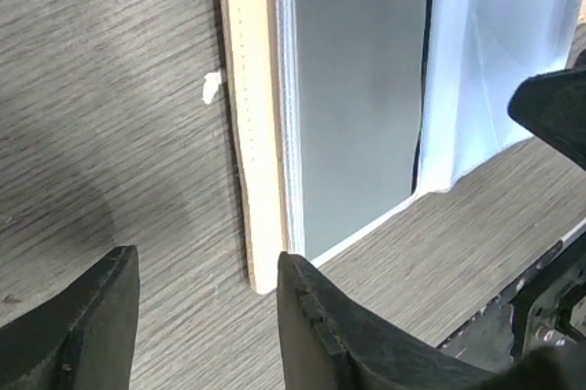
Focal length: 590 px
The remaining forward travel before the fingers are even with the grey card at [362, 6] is 0.056 m.
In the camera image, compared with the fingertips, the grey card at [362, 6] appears higher.
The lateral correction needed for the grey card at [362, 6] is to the right.
